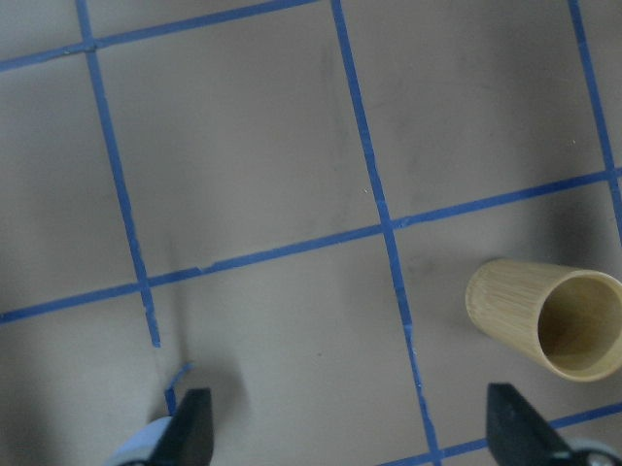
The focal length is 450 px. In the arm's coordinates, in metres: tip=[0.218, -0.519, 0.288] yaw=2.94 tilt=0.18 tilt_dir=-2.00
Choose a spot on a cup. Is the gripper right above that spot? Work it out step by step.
Cup: at (556, 313)
Spot straight below the gripper: (315, 309)
Offset right in the picture ≈ 0.221 m
Offset up in the picture ≈ -0.005 m
Picture right, in the arm's axes = (cos(yaw), sin(yaw)) = (cos(2.94), sin(2.94)) = (-0.980, 0.200)
Picture up, in the arm's axes = (-sin(yaw), cos(yaw)) = (-0.200, -0.980)
Move = offset right · picture right + offset up · picture up = 0.221 · (-0.980, 0.200) + (-0.005) · (-0.200, -0.980) = (-0.216, 0.049) m
New position = tip + move = (0.218, -0.519) + (-0.216, 0.049) = (0.002, -0.470) m
Length of the move = √((-0.216)² + 0.049²) = 0.221 m
Lined up (within 0.02 m)? 0.221 ≥ 0.02, so no
